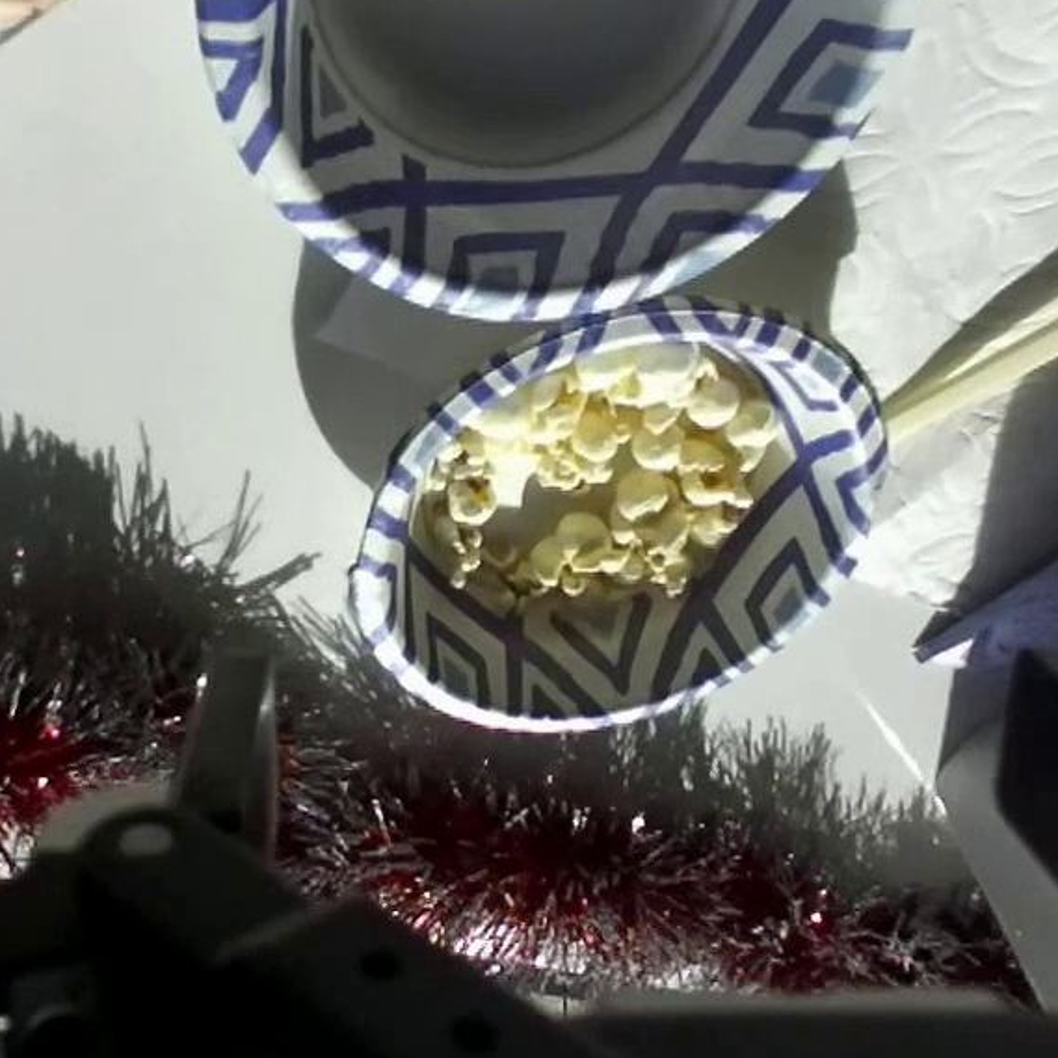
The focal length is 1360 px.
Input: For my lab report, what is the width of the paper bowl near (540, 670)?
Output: Approx. 0.144 m
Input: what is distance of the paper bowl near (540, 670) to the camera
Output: Approx. 0.400 m
